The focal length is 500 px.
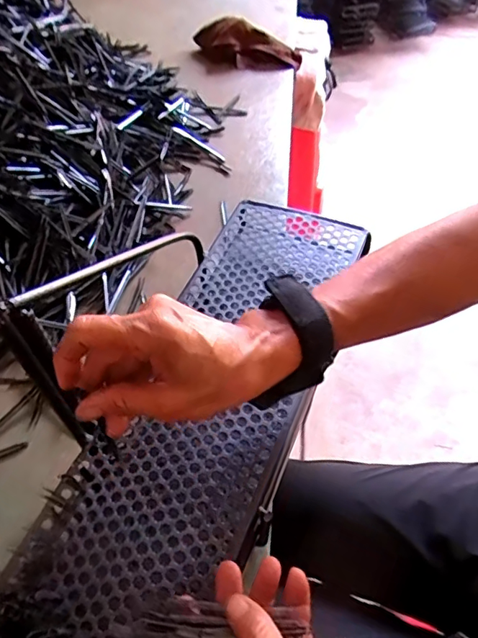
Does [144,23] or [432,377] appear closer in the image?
[144,23]

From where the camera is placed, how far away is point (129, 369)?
309 millimetres

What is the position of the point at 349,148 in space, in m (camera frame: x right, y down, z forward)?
(0.372, -0.573, 1.695)

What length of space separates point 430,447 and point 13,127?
964 millimetres

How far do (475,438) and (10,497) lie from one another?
3.094ft

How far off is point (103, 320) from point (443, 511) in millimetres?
372

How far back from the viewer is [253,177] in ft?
2.280

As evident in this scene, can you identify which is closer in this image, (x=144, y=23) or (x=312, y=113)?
(x=144, y=23)

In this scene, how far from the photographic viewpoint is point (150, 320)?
265 millimetres

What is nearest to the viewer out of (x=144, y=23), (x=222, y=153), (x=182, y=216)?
(x=182, y=216)

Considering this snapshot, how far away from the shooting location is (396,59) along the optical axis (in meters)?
1.861

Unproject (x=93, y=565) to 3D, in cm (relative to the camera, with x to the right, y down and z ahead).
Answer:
(-9.8, 16.7, 34.0)

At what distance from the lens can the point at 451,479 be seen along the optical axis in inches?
19.40

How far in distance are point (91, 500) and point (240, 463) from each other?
111mm

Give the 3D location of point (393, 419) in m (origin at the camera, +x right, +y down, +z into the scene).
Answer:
(0.335, 0.218, 1.093)

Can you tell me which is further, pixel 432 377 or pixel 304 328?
pixel 432 377

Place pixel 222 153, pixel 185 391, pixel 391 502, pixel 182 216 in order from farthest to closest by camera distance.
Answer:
pixel 222 153
pixel 182 216
pixel 391 502
pixel 185 391

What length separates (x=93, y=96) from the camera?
0.718 metres

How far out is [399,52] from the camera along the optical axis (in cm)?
186.2

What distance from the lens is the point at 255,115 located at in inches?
30.82

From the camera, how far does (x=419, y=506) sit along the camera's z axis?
0.474m

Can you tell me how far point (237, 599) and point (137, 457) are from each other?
133 millimetres

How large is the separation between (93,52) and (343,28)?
1293 millimetres
